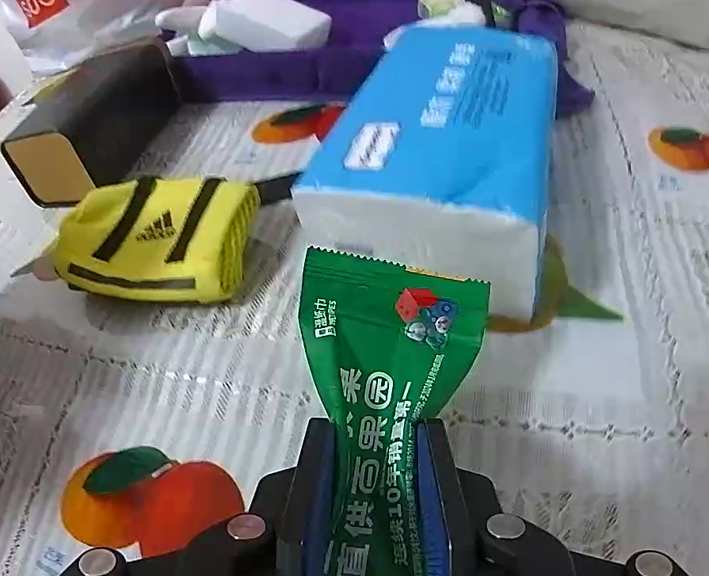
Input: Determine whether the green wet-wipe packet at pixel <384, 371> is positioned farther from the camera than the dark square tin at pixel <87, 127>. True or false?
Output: False
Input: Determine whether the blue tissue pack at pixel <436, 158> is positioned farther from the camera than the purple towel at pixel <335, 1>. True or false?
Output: False
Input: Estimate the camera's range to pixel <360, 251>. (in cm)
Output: Roughly 18 centimeters
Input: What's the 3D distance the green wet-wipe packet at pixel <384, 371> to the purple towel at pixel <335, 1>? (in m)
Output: Roughly 0.45 meters
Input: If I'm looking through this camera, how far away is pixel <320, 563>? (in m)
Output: Roughly 0.08 meters
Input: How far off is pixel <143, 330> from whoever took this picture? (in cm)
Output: Roughly 21 centimeters
